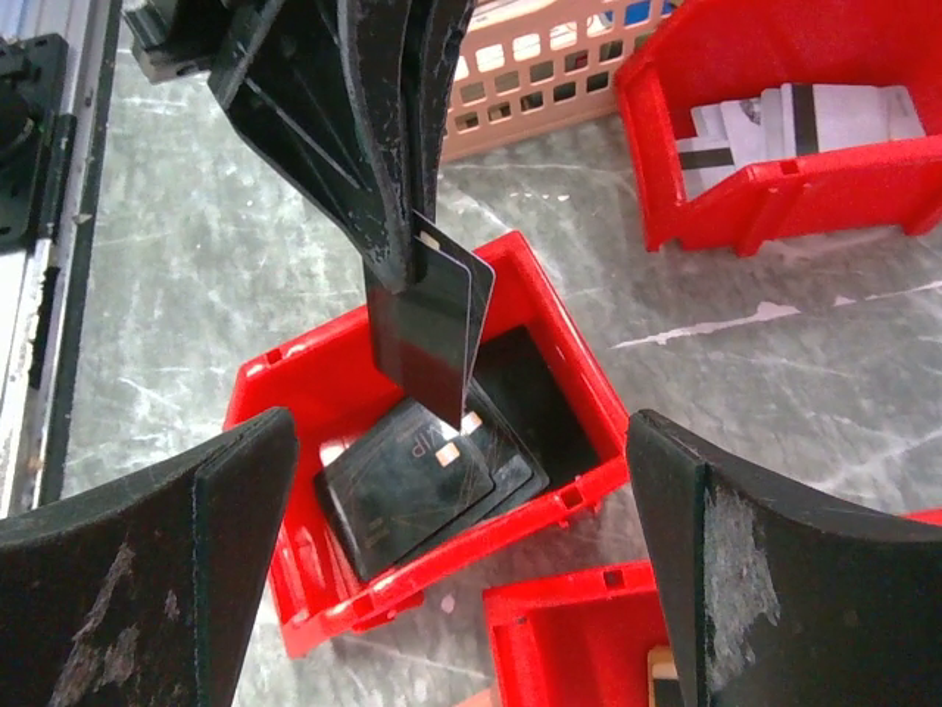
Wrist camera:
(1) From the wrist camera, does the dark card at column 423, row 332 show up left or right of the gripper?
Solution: left
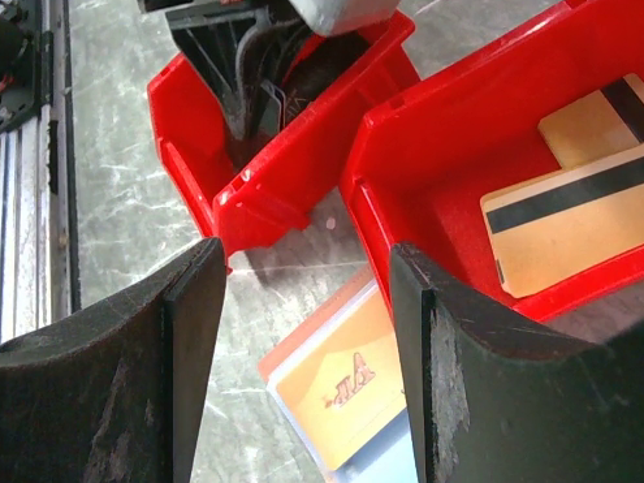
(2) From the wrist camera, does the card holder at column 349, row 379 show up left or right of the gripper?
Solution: right
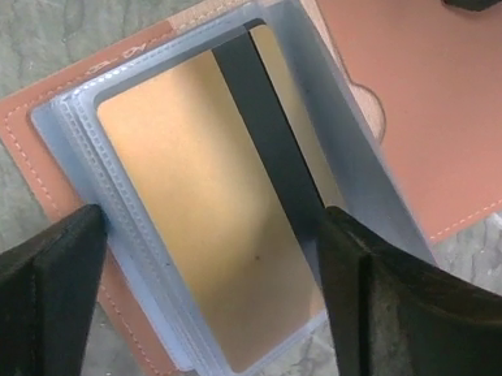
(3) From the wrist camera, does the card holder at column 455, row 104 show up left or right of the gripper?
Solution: right
